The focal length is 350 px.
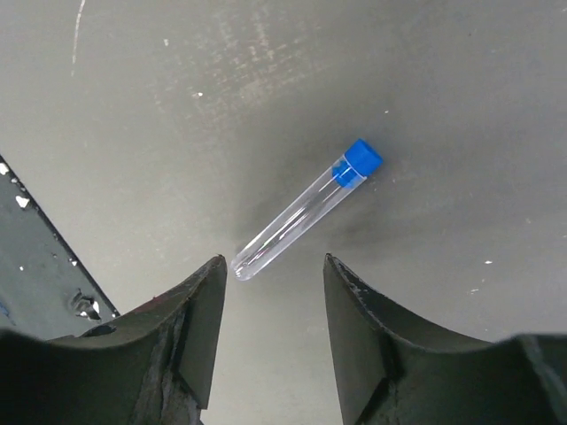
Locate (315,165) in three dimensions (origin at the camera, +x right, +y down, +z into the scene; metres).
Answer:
(0.013, -0.021, 0.142)

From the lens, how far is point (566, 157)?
0.128 meters

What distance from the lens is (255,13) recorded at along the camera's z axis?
0.119 m

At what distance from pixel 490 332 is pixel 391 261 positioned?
0.066 m

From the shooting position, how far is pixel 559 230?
0.465 ft

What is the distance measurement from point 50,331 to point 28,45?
15.9 cm

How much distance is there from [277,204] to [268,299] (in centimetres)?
5.4

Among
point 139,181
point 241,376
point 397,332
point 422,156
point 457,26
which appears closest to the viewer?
point 397,332

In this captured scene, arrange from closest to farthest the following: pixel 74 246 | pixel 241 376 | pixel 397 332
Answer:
1. pixel 397 332
2. pixel 74 246
3. pixel 241 376

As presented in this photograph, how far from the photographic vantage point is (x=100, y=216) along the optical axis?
0.547ft

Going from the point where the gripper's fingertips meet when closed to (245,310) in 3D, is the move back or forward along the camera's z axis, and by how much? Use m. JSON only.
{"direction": "forward", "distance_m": 0.034}

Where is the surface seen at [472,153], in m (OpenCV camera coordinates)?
(0.072, -0.024, 0.132)

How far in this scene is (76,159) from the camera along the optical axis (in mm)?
154

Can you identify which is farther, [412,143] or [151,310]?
[412,143]

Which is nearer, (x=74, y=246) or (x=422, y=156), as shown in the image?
(x=422, y=156)

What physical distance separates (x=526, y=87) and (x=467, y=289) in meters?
0.089

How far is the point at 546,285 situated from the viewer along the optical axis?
0.154m

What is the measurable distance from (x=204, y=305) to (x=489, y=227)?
0.120 metres

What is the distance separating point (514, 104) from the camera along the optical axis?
12.2cm

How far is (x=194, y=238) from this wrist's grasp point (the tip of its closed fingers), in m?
0.043

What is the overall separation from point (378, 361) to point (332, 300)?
5.3 cm

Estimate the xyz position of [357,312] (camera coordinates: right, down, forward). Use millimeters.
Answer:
(18, 24, 86)

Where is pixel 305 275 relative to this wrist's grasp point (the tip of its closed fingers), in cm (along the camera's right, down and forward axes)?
(1.4, 0.9, 1.9)

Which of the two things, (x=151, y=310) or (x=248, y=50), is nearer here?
(x=151, y=310)

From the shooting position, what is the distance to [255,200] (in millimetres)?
153

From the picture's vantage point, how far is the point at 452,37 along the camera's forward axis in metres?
0.115

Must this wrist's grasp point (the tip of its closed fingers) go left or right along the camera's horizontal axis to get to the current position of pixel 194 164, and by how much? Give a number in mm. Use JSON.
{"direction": "left", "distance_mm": 34}
